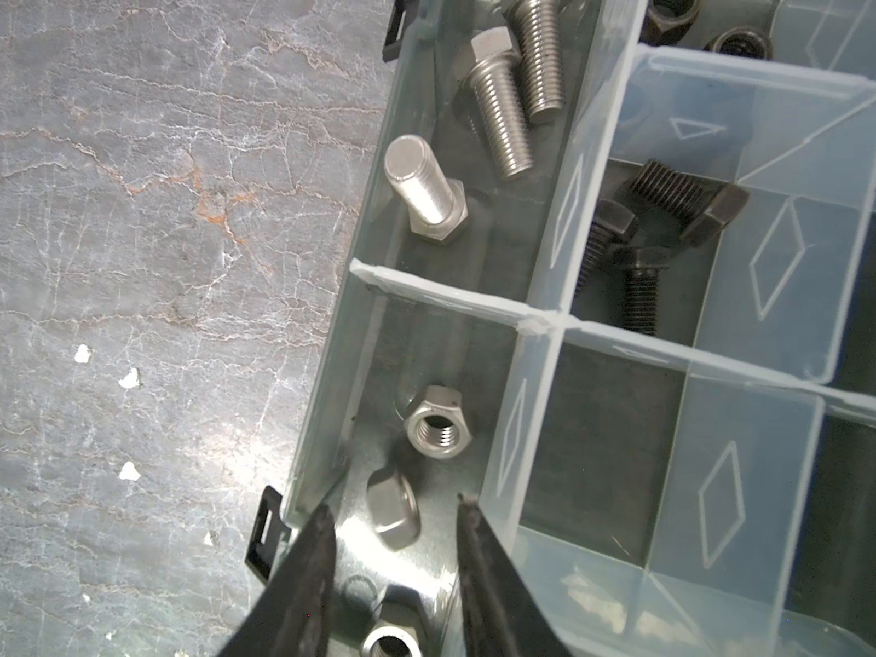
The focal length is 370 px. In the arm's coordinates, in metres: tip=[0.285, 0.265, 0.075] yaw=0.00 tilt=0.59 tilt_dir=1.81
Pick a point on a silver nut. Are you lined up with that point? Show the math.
Silver nut: at (392, 515)
Spot straight below the gripper: (413, 465)
Gap right in the picture ≈ -0.007 m
Gap up in the picture ≈ -0.017 m
Picture right, in the arm's axes = (cos(yaw), sin(yaw)) = (cos(0.00), sin(0.00)) = (1.000, 0.000)
Picture up, in the arm's axes = (-sin(yaw), cos(yaw)) = (0.000, 1.000)
Move = gap right × picture right + gap up × picture up = -0.007 × (1.000, 0.000) + (-0.017) × (0.000, 1.000) = (-0.007, -0.017) m
Goal = tip + move = (0.285, 0.265) + (-0.007, -0.017) = (0.278, 0.248) m
Distance to move = √((-0.007)² + (-0.017)²) = 0.018 m
Lined up (within 0.02 m)? 0.018 < 0.02, so yes
